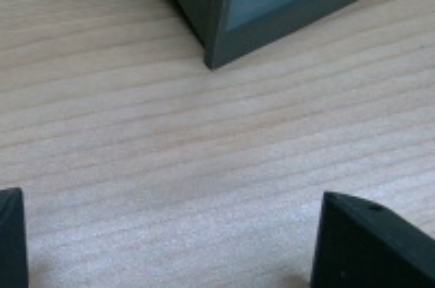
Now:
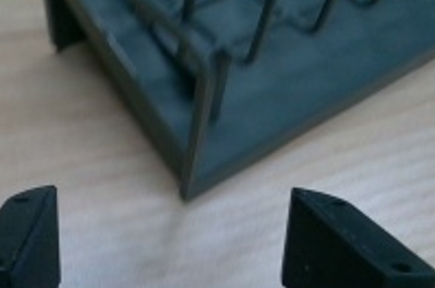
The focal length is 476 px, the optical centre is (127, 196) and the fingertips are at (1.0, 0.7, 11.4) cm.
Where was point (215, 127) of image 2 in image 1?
out of view
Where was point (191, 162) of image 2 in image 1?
[217, 21]
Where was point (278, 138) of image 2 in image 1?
out of view
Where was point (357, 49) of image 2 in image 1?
out of view
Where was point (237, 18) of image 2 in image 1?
out of view
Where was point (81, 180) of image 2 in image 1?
[90, 44]
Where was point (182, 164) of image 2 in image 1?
[207, 26]
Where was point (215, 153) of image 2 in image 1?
[247, 10]
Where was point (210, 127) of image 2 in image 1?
out of view
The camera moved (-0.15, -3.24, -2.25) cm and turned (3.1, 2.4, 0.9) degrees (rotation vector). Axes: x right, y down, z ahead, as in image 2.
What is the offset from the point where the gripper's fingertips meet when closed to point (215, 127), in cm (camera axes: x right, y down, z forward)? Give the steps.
Same point in image 1: out of view, so can't triangulate
Estimated depth ≈ 16.1 cm
Right of the camera = (x - centre x) * depth / focal length = (215 - 127) * 16.1 / 476 = 3.0 cm
Down from the camera = (y - centre y) * depth / focal length = (127 - 196) * 16.1 / 476 = -2.3 cm
Offset = (right, down, depth) - fingertips = (3.0, -2.3, 16.1) - (1.0, 0.7, 11.4) = (2.0, -3.0, 4.7) cm
Between the fingers? no
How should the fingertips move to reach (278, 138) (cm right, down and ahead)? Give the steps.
Same point in image 1: out of view, so can't triangulate
Estimated depth ≈ 16.9 cm
Right of the camera = (x - centre x) * depth / focal length = (278 - 127) * 16.9 / 476 = 5.4 cm
Down from the camera = (y - centre y) * depth / focal length = (138 - 196) * 16.9 / 476 = -2.1 cm
Offset = (right, down, depth) - fingertips = (5.4, -2.1, 16.9) - (1.0, 0.7, 11.4) = (4.4, -2.8, 5.5) cm
Between the fingers? no
